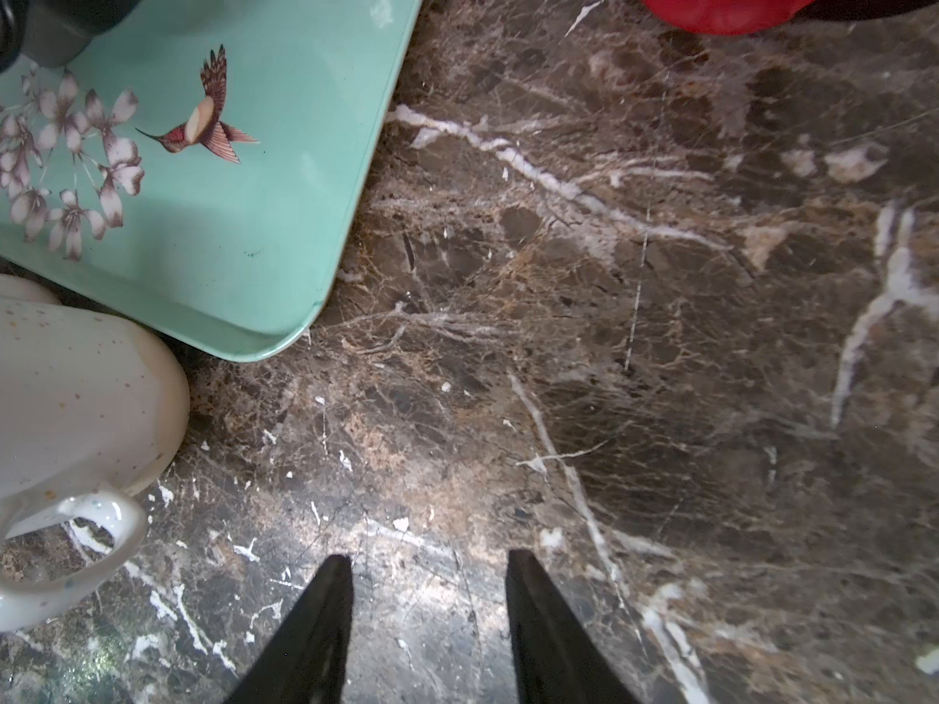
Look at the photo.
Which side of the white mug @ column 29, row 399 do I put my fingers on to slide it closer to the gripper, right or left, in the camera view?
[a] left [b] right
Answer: [a]
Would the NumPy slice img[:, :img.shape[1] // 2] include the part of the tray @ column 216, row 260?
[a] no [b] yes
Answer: [b]
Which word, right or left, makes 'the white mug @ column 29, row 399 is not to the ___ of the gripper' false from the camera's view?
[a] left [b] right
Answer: [a]
